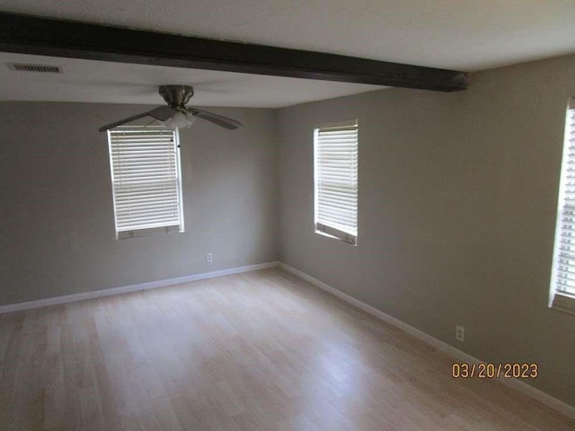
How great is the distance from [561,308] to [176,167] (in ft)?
14.1

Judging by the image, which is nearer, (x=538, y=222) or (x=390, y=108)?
(x=538, y=222)

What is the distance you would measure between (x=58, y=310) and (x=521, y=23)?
4.93m

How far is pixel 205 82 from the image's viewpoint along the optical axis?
3.28m

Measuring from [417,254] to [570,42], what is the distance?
79.1 inches

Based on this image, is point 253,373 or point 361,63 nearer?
point 361,63

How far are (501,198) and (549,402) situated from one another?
139 centimetres

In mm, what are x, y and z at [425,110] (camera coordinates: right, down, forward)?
(1152, -875, 3430)

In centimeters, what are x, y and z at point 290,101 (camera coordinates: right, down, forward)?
(4, -133, 477)

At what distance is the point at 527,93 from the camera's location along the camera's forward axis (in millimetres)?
2672

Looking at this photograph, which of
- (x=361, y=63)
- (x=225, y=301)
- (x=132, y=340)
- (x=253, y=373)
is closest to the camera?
(x=361, y=63)

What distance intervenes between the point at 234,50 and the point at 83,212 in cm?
351

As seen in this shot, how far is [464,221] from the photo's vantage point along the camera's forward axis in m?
3.18

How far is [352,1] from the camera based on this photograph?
58.6 inches

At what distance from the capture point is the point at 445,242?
11.1ft

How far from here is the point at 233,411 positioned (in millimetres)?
2770

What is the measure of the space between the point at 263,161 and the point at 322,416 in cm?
377

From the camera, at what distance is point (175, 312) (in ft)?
14.8

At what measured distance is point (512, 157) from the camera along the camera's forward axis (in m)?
2.79

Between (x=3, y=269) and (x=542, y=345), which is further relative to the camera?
(x=3, y=269)

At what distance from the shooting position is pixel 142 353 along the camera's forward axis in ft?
11.8

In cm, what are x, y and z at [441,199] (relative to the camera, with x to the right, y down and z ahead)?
(127, -13, 337)

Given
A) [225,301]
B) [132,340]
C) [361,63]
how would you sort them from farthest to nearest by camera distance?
[225,301] > [132,340] > [361,63]
